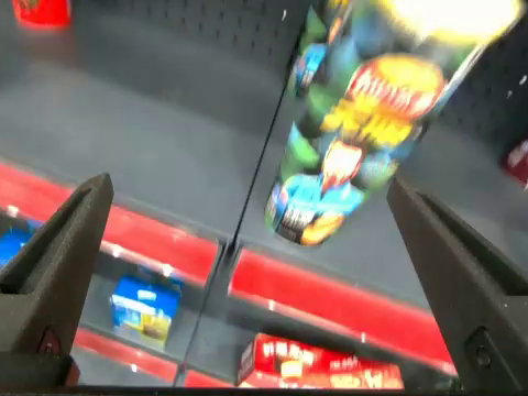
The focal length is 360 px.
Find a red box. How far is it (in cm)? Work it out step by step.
Location: (284, 363)
Edge pixels: (241, 360), (381, 362)
Size in pixels = √((381 − 241)² + (362 − 360)²) = 140 px
Real size ≈ 21.8 cm
Distance = focal length × real size ÷ size in pixels = 360 × 21.8 ÷ 140 = 56.1 cm
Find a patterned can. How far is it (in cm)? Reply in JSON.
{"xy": [406, 45], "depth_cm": 17.3}
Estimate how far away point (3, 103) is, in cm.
34.5
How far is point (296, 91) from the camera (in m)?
0.42
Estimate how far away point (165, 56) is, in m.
0.44
